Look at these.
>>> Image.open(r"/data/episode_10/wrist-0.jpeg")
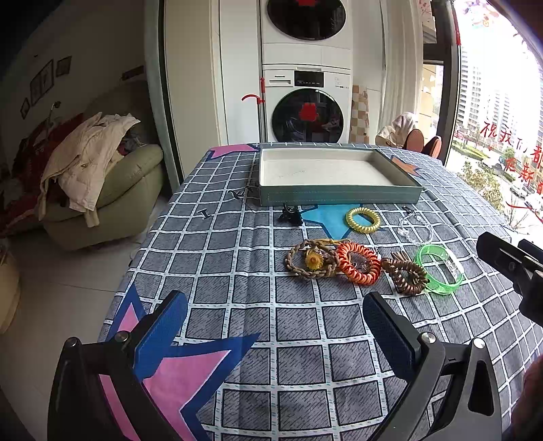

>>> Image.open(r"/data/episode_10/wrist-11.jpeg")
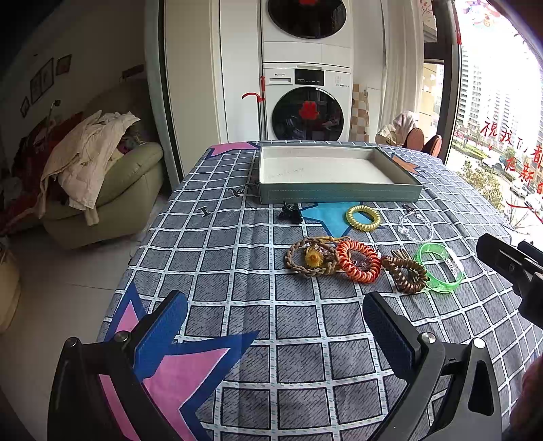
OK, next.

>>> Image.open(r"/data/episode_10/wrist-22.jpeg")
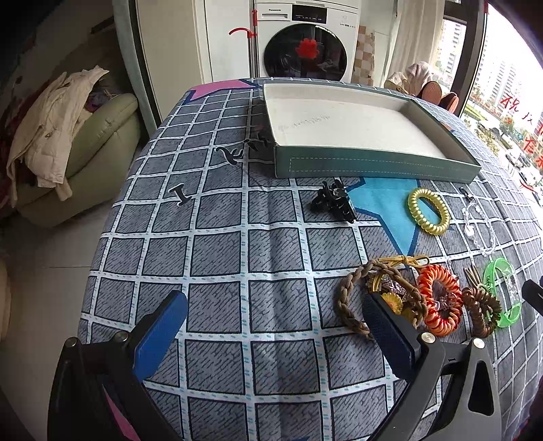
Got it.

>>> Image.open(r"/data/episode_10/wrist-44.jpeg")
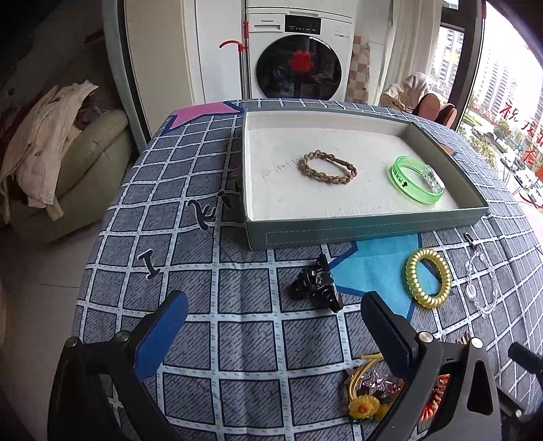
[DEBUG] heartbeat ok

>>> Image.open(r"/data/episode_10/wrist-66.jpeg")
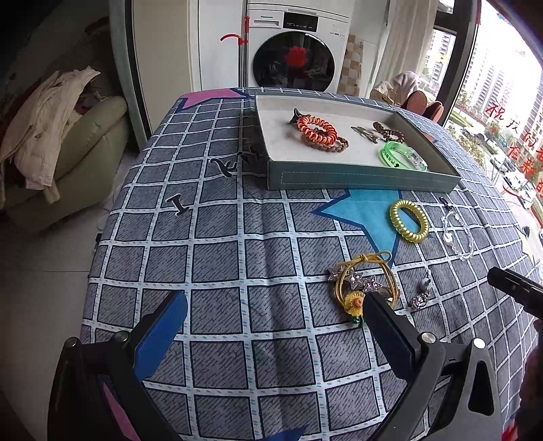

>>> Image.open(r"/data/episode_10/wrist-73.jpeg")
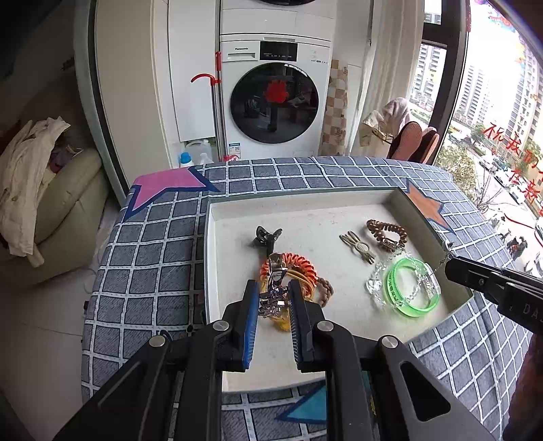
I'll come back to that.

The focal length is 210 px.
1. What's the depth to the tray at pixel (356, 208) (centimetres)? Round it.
approx. 30 cm
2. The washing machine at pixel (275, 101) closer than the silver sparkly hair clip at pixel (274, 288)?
no
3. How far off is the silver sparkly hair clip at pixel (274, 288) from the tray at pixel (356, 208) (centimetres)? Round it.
approx. 22 cm
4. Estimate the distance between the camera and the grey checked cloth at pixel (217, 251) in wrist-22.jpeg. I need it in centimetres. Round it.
approx. 15 cm
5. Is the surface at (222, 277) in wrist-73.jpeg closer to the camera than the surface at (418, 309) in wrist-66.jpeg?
no
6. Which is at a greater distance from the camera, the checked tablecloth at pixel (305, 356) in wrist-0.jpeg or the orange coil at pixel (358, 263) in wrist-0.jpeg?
the orange coil
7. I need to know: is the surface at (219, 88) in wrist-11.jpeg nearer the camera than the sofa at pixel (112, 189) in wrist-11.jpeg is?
no
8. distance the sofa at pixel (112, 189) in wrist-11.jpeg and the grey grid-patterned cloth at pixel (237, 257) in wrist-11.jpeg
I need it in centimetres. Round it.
approx. 94 cm
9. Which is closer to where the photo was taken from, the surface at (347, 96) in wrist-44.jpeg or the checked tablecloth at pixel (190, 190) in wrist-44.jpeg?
the checked tablecloth at pixel (190, 190) in wrist-44.jpeg
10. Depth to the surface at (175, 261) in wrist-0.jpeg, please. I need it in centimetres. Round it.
approx. 24 cm
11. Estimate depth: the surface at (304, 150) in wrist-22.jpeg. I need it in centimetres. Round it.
approx. 16 cm
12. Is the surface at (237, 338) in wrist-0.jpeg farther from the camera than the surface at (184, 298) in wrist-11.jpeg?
yes
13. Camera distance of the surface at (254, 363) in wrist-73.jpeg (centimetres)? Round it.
approx. 16 cm
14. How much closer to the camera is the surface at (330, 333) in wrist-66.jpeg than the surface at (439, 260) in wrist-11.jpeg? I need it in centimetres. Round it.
9 cm
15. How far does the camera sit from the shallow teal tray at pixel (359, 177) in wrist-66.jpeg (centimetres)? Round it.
approx. 20 cm
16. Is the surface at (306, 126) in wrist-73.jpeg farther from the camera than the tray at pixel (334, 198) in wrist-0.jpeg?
yes
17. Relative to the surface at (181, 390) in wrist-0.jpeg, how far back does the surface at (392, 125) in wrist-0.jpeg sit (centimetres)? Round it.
approx. 86 cm
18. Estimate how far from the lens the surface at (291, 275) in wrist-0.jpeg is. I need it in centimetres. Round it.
approx. 22 cm
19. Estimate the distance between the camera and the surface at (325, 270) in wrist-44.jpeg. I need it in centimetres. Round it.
approx. 13 cm
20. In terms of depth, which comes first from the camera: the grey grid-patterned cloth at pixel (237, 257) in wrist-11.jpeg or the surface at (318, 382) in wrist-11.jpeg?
the surface at (318, 382) in wrist-11.jpeg
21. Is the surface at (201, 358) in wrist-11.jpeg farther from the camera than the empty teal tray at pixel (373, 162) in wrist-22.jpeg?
no
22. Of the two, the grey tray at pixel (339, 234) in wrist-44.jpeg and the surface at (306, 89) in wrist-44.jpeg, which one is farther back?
the surface at (306, 89) in wrist-44.jpeg
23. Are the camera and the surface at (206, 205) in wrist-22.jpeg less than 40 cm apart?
yes
